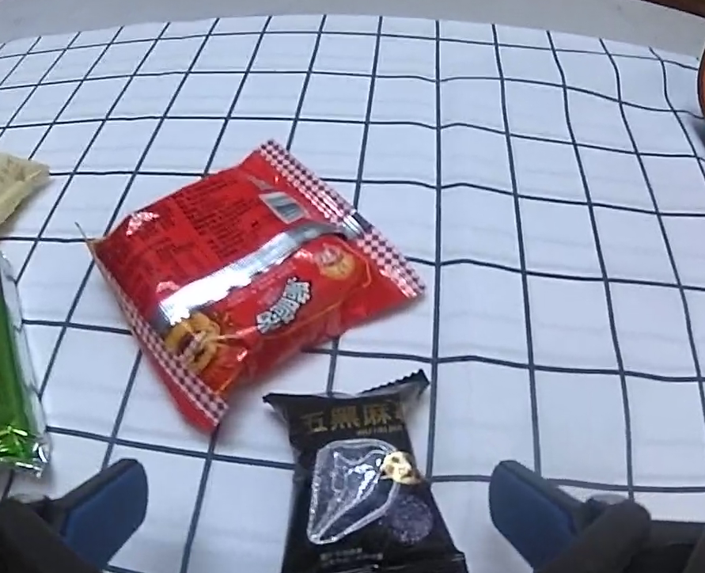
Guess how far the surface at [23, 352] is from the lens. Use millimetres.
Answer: 213
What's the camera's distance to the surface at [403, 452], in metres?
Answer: 0.17
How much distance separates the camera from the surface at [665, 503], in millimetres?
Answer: 182
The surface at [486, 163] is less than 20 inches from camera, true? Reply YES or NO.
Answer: YES
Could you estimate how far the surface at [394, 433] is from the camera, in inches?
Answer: 7
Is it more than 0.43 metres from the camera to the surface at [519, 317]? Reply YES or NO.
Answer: NO
